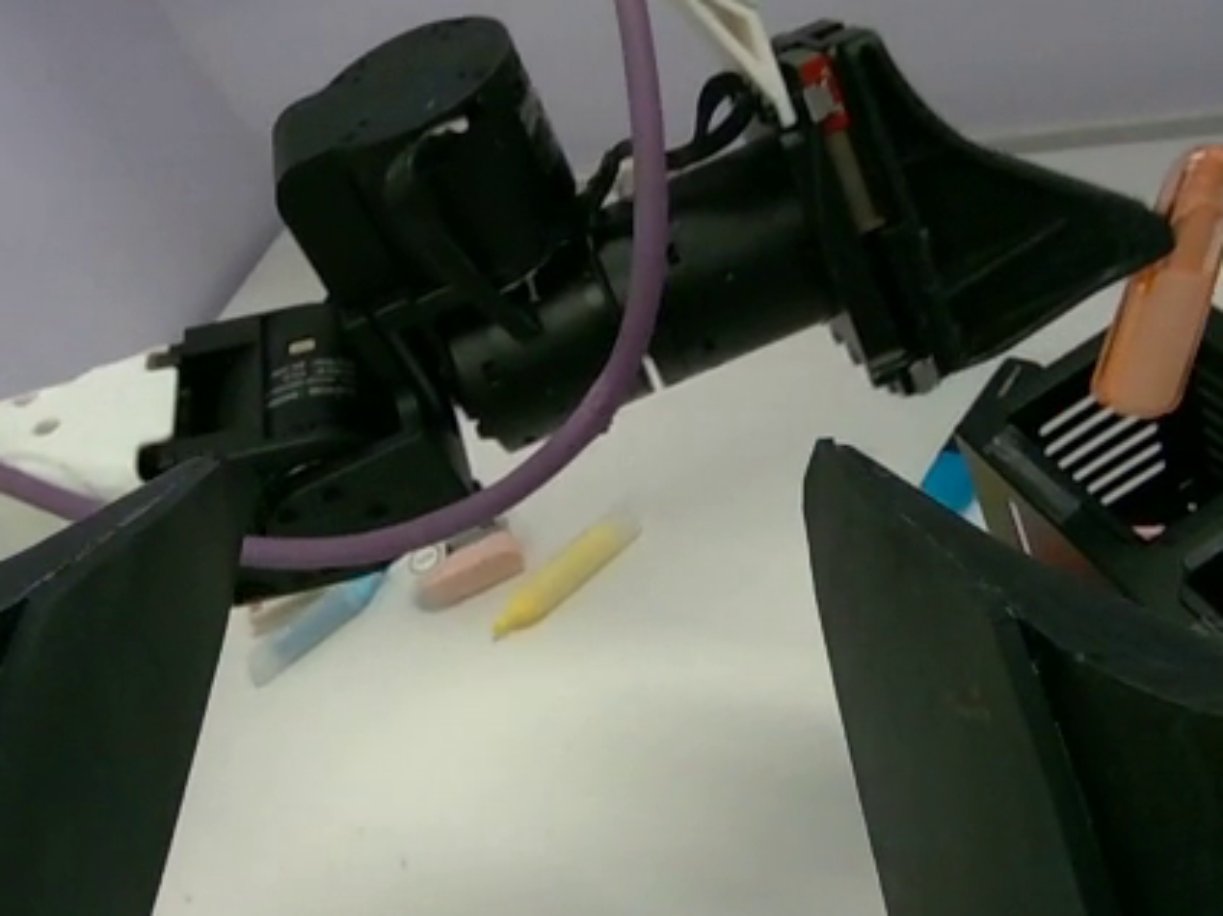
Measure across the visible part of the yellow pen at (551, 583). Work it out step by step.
Physical span ≈ 10.0 cm
Opposite edges: (493, 634), (629, 517)
Span in the image = √((629 − 493)² + (634 − 517)²) = 179 px
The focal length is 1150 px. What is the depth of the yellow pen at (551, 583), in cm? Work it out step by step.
Distance = focal length × physical span ÷ span in the image = 1150 × 10.0 ÷ 179 = 64.2 cm
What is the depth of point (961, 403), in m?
0.613
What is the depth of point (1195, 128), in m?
0.681
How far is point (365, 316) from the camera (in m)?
0.298
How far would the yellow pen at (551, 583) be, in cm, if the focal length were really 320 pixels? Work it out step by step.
Distance = focal length × physical span ÷ span in the image = 320 × 10.0 ÷ 179 = 17.9 cm
